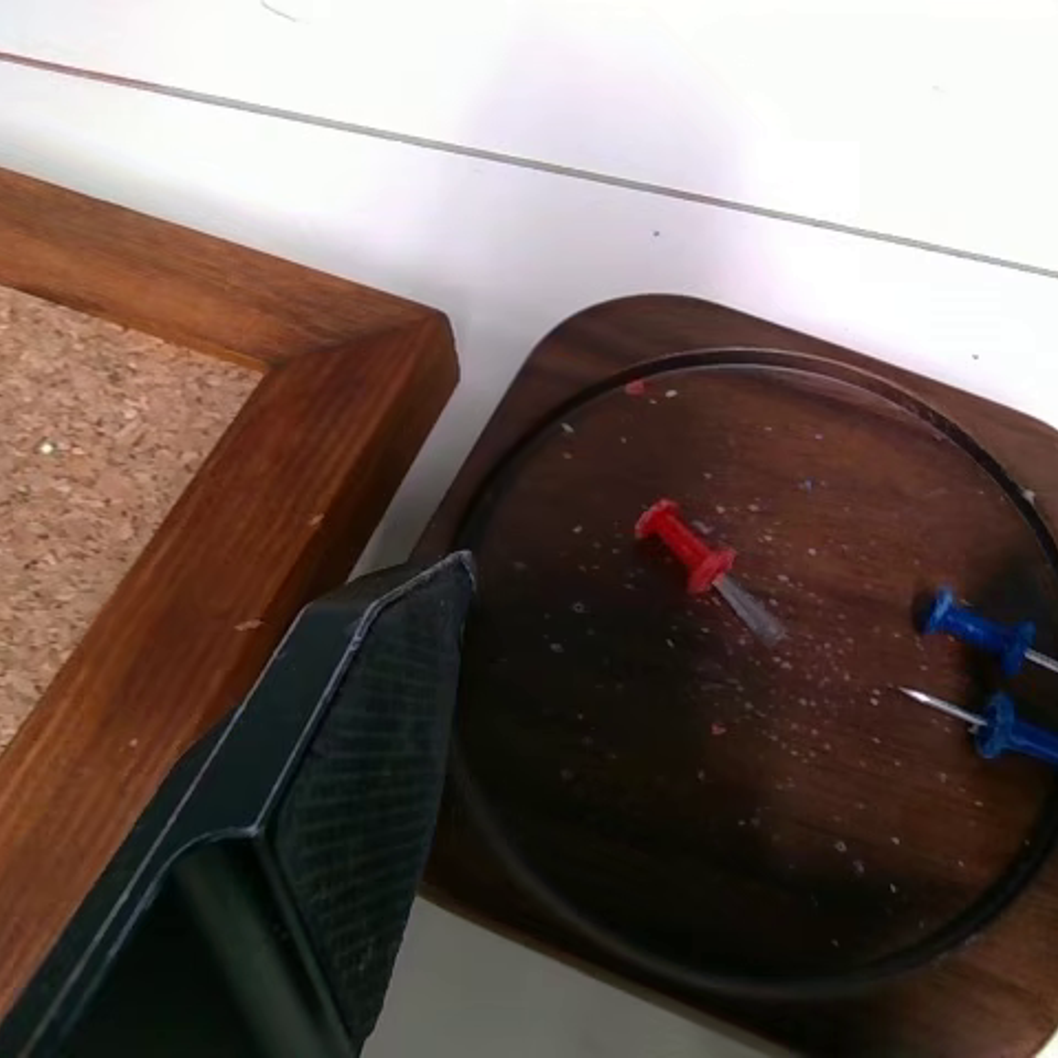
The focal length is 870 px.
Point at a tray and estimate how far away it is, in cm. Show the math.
Location: (607, 397)
Endpoints: (666, 1001), (882, 364)
Apparent size = sqrt((882 - 666)**2 + (1001 - 364)**2) = 673 px
Actual size ~ 9.7 cm
Distance from the camera = focal length * actual size / apparent size = 870 * 9.7 / 673 = 12.5 cm
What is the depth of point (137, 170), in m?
0.15
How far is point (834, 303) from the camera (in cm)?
16.1
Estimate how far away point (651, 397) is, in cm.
13.2
